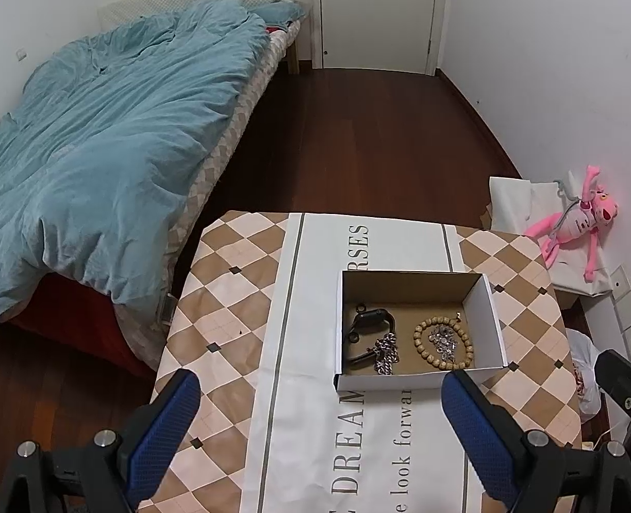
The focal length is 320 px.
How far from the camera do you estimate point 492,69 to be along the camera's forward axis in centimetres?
125.1

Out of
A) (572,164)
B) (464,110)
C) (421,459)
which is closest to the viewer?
(421,459)

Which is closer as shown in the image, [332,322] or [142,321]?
[332,322]

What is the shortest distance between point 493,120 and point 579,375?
1324 mm

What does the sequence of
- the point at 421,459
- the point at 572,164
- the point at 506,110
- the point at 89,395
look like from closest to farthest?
1. the point at 421,459
2. the point at 89,395
3. the point at 572,164
4. the point at 506,110

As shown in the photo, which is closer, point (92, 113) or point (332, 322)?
point (332, 322)

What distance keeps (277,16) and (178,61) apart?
0.918 m

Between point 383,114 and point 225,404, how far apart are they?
1.675 metres

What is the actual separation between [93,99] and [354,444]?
115.1 centimetres

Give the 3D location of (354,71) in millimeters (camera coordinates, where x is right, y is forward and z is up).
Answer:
(282, 2055, 1378)

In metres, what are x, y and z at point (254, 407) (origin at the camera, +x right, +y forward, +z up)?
(-0.070, 0.324, -0.169)

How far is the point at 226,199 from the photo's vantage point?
1.200 metres

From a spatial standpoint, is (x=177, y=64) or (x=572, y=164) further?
(x=572, y=164)

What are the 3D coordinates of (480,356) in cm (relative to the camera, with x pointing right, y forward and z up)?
(19.9, 32.9, -11.6)

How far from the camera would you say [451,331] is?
1.212ft

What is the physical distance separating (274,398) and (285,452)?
0.214 feet

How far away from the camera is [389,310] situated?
0.394 metres

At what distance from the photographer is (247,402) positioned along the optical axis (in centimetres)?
32.7

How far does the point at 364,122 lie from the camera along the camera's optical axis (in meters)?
1.547

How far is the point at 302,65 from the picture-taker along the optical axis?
2.086 m

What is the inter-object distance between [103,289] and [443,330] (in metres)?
0.462

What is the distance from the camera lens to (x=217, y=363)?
356mm

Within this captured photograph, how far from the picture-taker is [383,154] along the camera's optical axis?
1.357 metres
